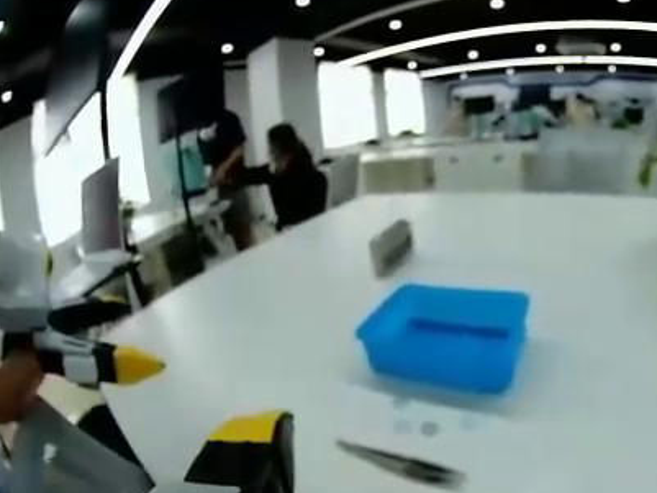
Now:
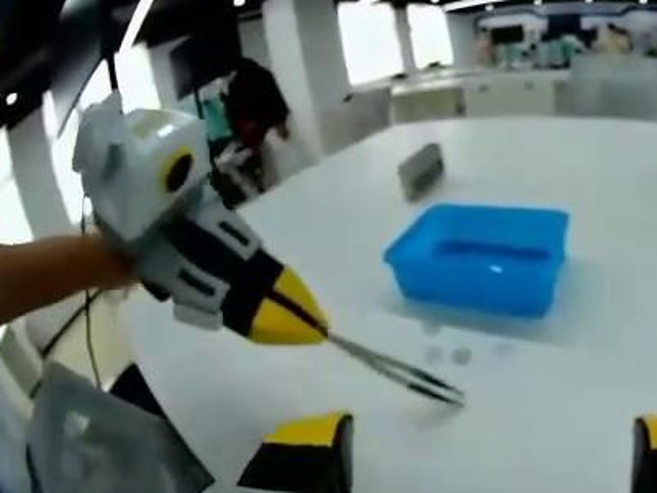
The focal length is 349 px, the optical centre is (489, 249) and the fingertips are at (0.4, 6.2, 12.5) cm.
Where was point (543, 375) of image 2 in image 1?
[506, 447]
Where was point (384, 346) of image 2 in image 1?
[354, 418]
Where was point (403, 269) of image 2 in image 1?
[373, 345]
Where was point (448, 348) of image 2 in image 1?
[416, 421]
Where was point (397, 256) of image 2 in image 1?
[367, 333]
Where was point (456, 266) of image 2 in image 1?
[423, 343]
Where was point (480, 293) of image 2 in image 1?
[446, 370]
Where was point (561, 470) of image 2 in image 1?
out of view
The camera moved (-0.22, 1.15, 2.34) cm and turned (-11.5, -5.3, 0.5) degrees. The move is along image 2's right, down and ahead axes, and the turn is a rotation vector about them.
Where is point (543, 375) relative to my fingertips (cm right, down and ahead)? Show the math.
In image 1: (506, 447)
Lens distortion: too large to triangulate
Depth by eye ≈ 26.0 cm
Right of the camera ≈ 4.2 cm
Down from the camera ≈ 9.9 cm
Offset = (right, down, depth) - fingertips = (4.2, 9.9, 26.0) - (0.4, 6.2, 12.5) = (3.8, 3.7, 13.5) cm
Would the fingertips close on that exact spot? no
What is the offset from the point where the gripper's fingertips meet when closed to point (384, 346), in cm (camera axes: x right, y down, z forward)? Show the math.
In image 1: (354, 418)
Lens distortion: too large to triangulate
Depth by eye ≈ 30.4 cm
Right of the camera ≈ -9.7 cm
Down from the camera ≈ 8.9 cm
Offset = (right, down, depth) - fingertips = (-9.7, 8.9, 30.4) - (0.4, 6.2, 12.5) = (-10.1, 2.7, 17.9) cm
Would the fingertips close on that exact spot? no
